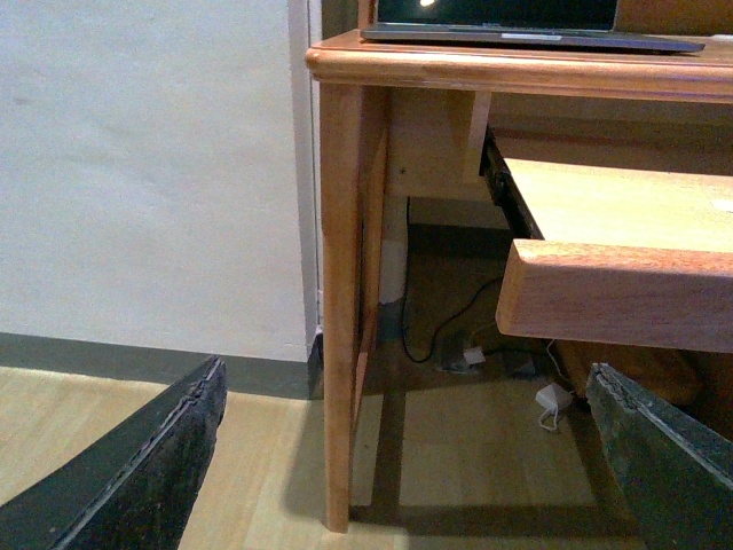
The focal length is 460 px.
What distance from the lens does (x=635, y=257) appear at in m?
0.216

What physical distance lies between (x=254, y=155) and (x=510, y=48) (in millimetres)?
440

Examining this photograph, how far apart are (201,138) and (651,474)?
749 millimetres

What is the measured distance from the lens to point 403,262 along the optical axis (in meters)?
1.080

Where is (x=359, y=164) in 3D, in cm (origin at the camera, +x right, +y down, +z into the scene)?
(-0.6, -11.0, 42.8)

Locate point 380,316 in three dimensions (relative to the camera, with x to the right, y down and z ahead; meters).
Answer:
(0.038, 0.089, 1.153)

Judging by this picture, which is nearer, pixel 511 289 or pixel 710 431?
pixel 710 431

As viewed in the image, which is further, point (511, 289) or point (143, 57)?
point (143, 57)

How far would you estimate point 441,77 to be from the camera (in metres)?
0.361

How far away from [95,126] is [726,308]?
82.6cm

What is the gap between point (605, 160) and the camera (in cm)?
39.6

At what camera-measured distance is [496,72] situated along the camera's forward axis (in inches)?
14.05

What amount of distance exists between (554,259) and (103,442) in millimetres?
197

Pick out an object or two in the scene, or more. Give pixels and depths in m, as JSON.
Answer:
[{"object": "plug", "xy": [549, 402], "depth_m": 1.023}]

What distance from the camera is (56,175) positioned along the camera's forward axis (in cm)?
77.1

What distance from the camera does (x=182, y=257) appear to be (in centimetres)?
83.3

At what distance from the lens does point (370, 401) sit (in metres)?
1.031

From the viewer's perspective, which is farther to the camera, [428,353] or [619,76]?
[428,353]
